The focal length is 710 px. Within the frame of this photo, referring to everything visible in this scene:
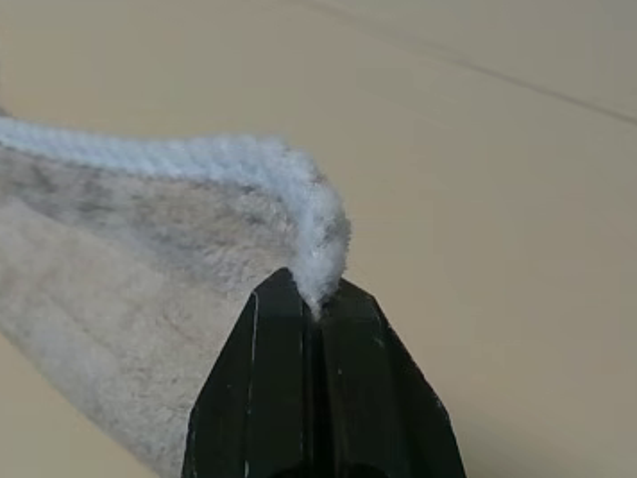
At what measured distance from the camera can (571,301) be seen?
0.33 m

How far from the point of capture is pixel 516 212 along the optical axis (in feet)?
1.22

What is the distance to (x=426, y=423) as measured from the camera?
0.09 m

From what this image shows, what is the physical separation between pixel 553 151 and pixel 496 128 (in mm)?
36

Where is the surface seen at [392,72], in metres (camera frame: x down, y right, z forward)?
(-0.111, 0.048, 0.477)

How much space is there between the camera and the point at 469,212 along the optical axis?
0.38 metres

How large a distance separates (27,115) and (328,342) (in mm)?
448

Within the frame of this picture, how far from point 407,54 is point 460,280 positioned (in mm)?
209

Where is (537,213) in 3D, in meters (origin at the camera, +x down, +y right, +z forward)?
(-0.012, 0.109, 0.370)

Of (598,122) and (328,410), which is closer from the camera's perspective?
(328,410)

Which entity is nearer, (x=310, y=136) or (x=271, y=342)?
(x=271, y=342)

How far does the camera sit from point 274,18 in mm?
548

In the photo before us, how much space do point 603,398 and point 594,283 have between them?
0.200 feet

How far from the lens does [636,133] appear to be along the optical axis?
40.9 cm

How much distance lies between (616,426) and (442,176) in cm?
16.2

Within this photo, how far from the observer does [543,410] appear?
0.951 ft

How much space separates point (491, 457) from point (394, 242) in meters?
0.12

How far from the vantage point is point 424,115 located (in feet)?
1.44

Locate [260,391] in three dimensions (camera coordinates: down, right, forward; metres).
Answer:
(0.020, -0.008, 0.091)

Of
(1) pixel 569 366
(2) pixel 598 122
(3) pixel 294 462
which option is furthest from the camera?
(2) pixel 598 122

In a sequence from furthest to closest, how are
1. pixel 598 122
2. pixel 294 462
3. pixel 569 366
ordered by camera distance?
1. pixel 598 122
2. pixel 569 366
3. pixel 294 462

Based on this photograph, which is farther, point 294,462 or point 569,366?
point 569,366

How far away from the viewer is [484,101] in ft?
1.46
